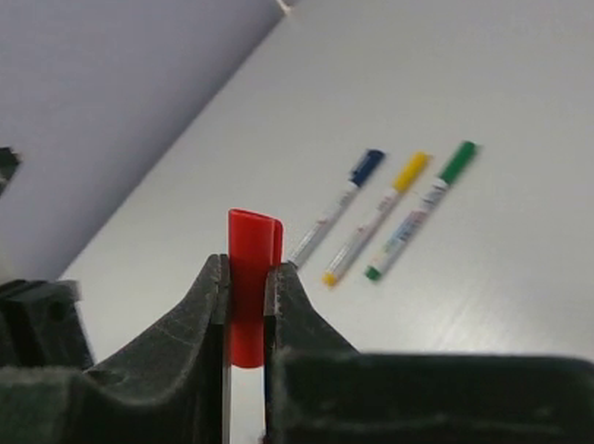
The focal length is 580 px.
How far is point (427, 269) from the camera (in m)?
0.42
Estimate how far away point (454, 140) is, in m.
0.50
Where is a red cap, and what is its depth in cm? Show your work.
Pixel: (255, 232)
Endpoints: (255, 213), (255, 367)
Apparent size = 367 - 213 = 154 px
Real size ~ 3.8 cm
Distance = focal length * real size / apparent size = 580 * 3.8 / 154 = 14.3 cm
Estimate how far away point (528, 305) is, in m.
0.36
